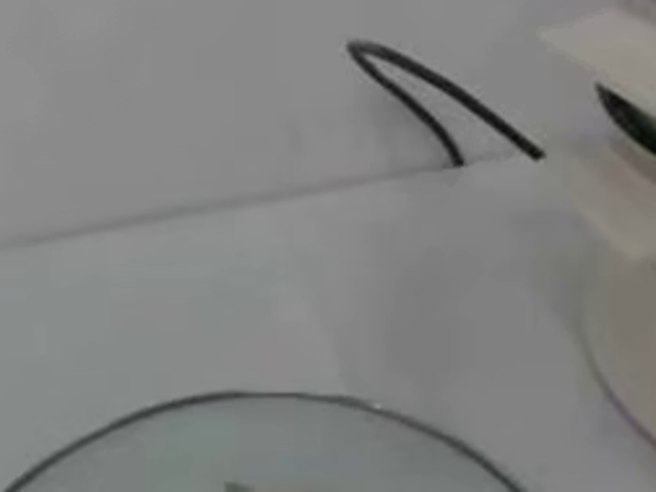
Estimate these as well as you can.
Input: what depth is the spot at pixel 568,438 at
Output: around 0.425 m
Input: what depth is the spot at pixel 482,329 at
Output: around 0.494 m
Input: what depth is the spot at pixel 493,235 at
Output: around 0.571 m
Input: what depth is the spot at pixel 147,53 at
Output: around 0.558 m
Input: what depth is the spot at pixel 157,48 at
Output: around 0.559 m
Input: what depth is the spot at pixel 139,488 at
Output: around 0.395 m
